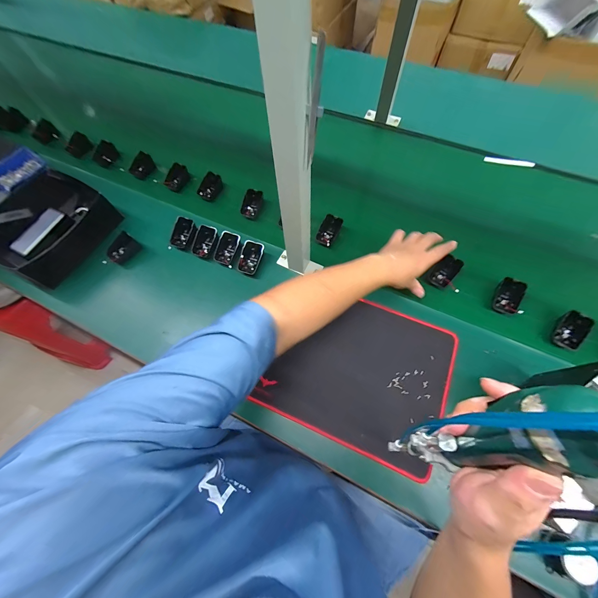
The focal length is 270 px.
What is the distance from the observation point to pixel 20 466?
0.574ft

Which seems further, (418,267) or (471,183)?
(471,183)

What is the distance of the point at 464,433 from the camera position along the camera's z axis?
0.238 m

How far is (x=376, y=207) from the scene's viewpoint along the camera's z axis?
1014 millimetres

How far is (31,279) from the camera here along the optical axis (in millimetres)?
555

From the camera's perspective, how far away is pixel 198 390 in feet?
0.883

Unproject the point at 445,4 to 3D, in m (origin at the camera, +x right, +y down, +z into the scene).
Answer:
(0.597, -1.202, 1.109)

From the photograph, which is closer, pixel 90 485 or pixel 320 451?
pixel 90 485

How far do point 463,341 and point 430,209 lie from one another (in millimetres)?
610

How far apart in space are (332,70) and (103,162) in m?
0.918

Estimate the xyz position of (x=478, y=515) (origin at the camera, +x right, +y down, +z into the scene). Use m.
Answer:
(0.134, 0.161, 0.202)

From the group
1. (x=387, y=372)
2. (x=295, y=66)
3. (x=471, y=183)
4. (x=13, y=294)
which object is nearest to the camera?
(x=295, y=66)

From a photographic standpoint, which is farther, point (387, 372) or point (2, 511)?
point (387, 372)

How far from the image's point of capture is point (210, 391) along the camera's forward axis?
27.8 cm

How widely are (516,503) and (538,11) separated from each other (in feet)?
4.994

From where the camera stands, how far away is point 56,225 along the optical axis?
57.6 centimetres

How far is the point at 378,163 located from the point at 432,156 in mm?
176

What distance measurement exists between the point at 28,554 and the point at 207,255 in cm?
52.1

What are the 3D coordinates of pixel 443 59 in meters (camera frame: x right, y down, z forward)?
(0.692, -1.151, 1.303)

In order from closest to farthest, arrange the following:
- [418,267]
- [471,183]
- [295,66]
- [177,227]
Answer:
[295,66], [418,267], [177,227], [471,183]

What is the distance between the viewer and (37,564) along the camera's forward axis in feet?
0.489

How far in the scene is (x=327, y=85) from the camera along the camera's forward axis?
1.109 metres

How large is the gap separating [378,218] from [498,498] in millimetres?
978
